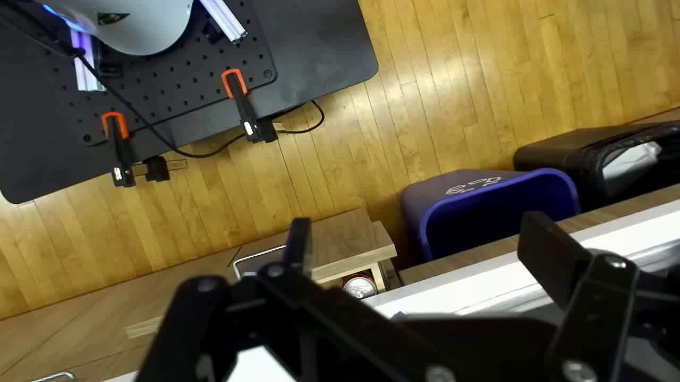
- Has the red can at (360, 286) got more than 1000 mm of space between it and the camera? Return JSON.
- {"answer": false}
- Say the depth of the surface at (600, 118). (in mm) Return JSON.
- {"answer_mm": 1431}
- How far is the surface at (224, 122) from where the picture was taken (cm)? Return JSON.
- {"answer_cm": 56.5}
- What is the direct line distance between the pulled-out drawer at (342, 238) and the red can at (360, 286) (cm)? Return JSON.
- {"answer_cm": 10.6}
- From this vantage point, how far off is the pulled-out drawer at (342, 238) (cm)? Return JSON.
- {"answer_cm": 71.1}
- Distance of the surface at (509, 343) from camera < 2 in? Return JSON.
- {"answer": false}
